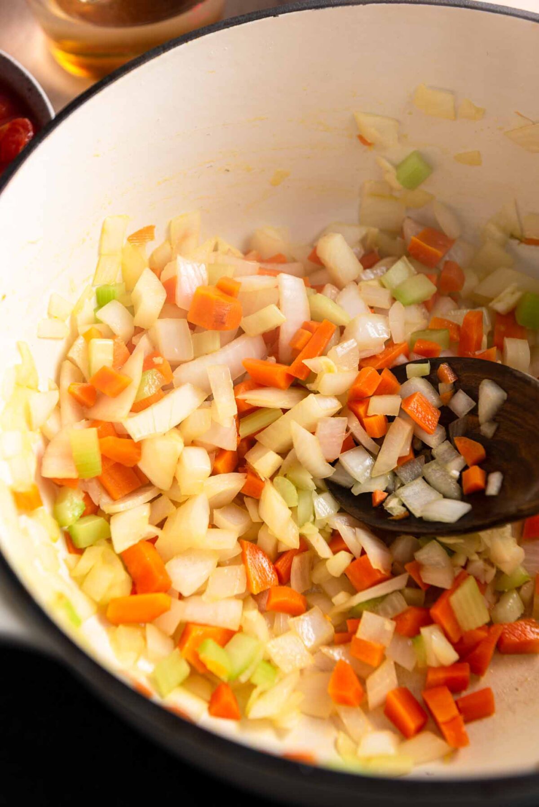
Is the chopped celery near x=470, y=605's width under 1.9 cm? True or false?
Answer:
true
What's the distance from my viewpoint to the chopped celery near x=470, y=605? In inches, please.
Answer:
10.4 in
